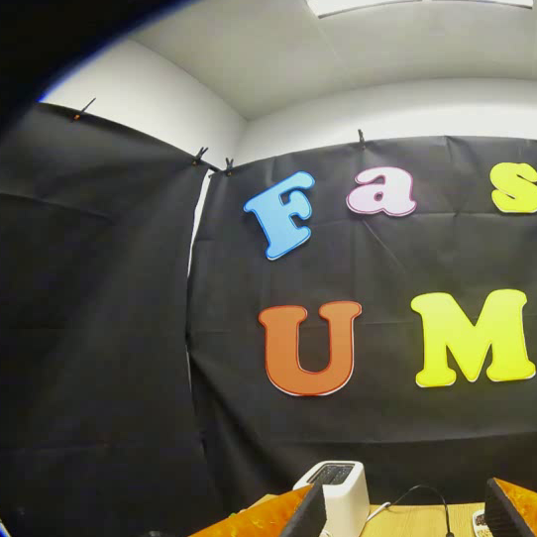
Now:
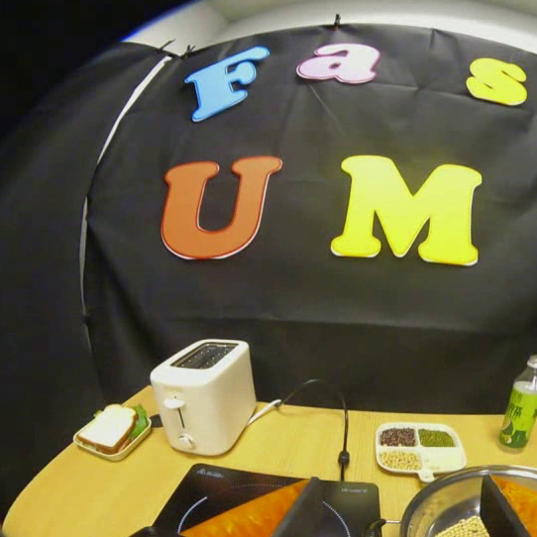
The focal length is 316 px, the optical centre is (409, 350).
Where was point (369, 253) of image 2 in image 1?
[447, 382]
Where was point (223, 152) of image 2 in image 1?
[306, 295]
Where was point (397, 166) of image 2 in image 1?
[456, 300]
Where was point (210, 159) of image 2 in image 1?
[297, 302]
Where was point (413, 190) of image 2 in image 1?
[473, 320]
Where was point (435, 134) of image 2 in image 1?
[479, 260]
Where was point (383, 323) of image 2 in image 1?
[469, 434]
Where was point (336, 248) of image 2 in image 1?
[420, 381]
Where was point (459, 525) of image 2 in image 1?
out of view
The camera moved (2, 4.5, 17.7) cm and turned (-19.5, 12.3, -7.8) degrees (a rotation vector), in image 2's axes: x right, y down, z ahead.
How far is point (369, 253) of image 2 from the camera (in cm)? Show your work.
Match in image 1: (447, 382)
Lens distortion: too large to triangulate
Estimated depth ≈ 71.1 cm
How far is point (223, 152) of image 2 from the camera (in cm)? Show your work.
Match in image 1: (306, 295)
Lens distortion: too large to triangulate
Estimated depth ≈ 52.9 cm
